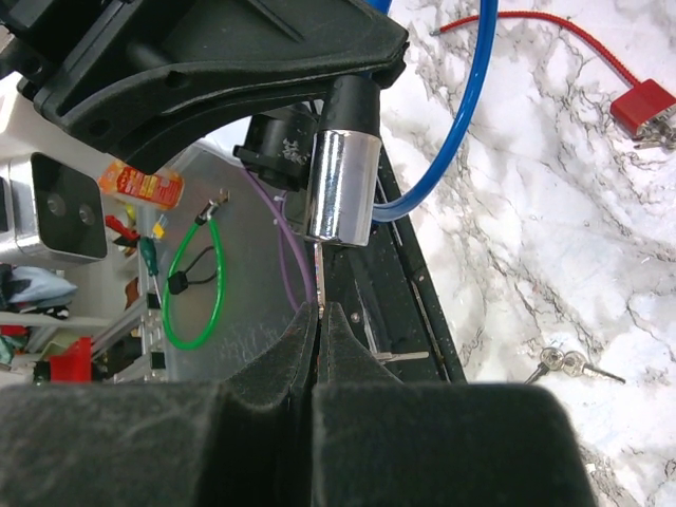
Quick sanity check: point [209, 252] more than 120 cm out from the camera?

No.

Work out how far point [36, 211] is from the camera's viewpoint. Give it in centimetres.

15.6 cm.

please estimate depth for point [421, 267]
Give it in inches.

17.8 in.

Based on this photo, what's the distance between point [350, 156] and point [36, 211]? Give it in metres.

0.121 m.

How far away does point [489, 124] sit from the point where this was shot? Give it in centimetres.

42.0 cm.

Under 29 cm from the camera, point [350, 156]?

Yes.

